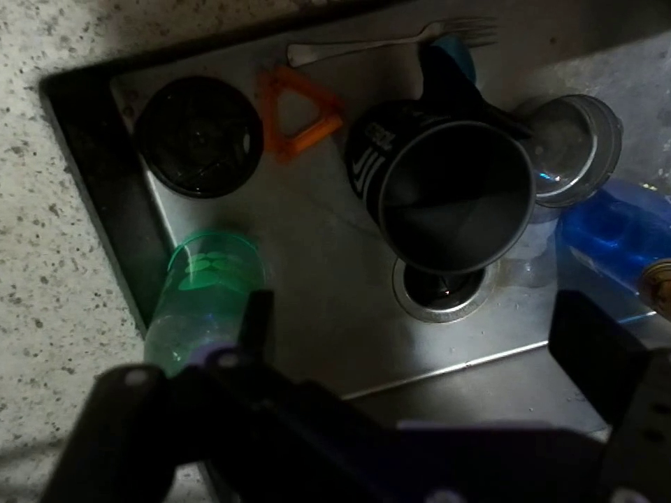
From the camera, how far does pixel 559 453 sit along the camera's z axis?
0.091 meters

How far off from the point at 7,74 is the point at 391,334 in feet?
1.399

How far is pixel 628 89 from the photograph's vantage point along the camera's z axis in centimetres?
51.2

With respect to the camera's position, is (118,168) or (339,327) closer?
(118,168)

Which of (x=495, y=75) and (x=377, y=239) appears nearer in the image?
(x=495, y=75)

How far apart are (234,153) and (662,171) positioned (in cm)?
44.1

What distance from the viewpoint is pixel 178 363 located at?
0.964ft

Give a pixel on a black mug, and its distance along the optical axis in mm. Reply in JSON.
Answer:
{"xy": [458, 198], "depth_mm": 404}

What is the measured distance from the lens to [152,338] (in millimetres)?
316

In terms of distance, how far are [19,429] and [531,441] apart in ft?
1.266

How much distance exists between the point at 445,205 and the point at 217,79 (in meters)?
0.226

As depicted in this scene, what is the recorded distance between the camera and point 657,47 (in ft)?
1.647

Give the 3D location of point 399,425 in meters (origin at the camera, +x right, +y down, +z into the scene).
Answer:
(0.068, 0.188, 0.556)

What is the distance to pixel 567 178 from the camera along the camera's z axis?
0.513 meters

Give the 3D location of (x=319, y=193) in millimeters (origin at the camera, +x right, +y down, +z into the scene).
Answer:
(-16, -57, 502)

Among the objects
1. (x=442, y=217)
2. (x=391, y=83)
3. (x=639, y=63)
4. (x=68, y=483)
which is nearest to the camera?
(x=68, y=483)

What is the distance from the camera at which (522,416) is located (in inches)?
20.49

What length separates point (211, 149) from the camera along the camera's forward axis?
0.459m

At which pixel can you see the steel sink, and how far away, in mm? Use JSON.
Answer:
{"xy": [338, 300], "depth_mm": 549}
